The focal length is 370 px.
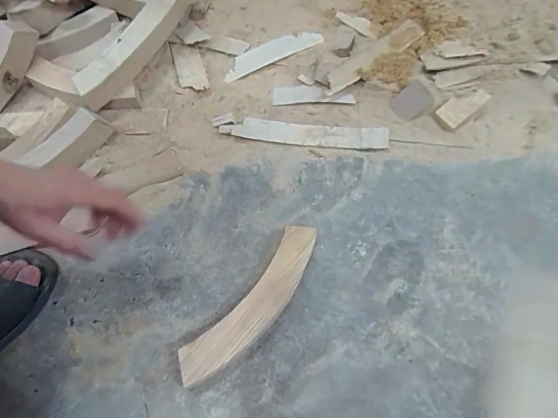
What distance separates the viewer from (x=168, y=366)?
0.48 meters

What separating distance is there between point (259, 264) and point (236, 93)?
331 millimetres

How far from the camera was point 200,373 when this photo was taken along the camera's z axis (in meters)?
0.45

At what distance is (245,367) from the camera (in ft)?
1.61

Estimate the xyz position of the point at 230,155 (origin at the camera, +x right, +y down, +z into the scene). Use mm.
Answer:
(-82, -89, 622)

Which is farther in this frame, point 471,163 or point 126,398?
point 471,163

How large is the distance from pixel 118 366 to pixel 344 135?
0.49 m

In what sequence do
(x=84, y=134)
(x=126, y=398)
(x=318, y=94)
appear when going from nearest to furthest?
(x=126, y=398) → (x=84, y=134) → (x=318, y=94)

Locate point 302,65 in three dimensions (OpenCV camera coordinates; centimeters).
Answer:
(4.1, -26.2, 69.3)

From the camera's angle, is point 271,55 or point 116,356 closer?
point 116,356

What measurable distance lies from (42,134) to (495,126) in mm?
750

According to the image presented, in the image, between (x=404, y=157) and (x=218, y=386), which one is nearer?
(x=218, y=386)

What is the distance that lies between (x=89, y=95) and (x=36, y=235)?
14.29 inches

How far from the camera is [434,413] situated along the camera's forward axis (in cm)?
48.5

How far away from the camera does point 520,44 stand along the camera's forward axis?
0.68 meters

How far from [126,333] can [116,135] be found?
0.33 meters

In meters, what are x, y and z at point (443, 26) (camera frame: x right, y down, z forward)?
(0.293, -0.328, 0.701)

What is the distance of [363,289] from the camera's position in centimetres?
54.8

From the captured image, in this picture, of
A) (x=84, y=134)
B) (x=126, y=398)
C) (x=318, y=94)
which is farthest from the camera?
(x=318, y=94)

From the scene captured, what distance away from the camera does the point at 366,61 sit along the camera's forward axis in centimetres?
68.3

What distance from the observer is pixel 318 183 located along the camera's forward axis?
0.62 m

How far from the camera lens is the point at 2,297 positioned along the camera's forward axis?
0.47 metres

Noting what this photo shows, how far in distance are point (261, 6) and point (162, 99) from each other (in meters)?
0.30
